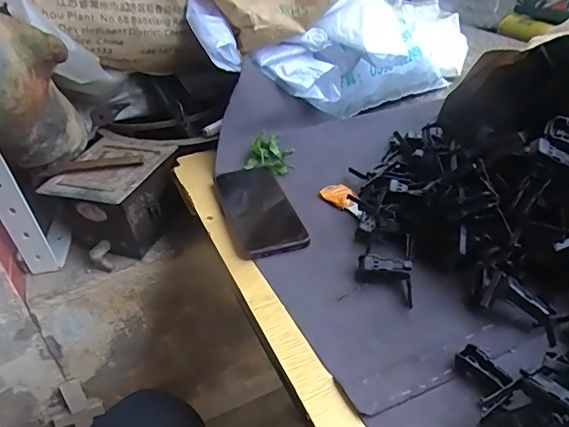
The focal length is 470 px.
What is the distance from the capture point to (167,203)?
2.261 feet

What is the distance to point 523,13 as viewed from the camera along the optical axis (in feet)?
4.42

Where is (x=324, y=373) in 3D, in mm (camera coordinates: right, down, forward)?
(32, 130, 381)

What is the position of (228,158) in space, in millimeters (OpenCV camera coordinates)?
(-81, -79, 681)

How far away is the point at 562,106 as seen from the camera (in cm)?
44.8

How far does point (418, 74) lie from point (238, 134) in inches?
18.75

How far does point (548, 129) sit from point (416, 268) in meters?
0.18

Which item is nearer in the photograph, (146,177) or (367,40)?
(146,177)

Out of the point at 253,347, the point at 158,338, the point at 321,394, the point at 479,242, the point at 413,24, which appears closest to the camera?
the point at 321,394

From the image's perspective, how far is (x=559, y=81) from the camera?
0.46 m

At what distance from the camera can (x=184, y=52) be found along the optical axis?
27.24 inches

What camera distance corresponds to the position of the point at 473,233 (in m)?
0.46

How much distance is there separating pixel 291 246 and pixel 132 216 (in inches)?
9.35

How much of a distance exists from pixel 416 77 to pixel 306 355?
0.74m

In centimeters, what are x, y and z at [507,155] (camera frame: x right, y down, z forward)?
(21.7, -5.7, 45.7)

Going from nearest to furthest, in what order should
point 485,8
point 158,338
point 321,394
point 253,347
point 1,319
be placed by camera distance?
point 321,394 → point 1,319 → point 158,338 → point 253,347 → point 485,8

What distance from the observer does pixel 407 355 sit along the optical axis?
39.2 centimetres

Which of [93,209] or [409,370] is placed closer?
[409,370]

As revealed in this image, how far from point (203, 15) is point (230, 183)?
0.818 feet

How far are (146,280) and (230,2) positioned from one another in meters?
0.39

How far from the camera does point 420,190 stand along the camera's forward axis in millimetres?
525

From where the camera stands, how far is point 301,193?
59.2 cm

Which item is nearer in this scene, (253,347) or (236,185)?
(236,185)
